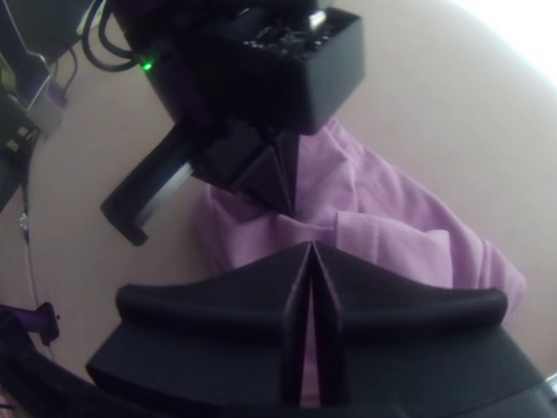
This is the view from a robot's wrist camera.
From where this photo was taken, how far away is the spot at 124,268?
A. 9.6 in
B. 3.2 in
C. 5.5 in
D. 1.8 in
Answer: A
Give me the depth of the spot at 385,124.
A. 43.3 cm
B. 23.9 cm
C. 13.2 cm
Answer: B
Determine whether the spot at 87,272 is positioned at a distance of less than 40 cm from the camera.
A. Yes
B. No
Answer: A
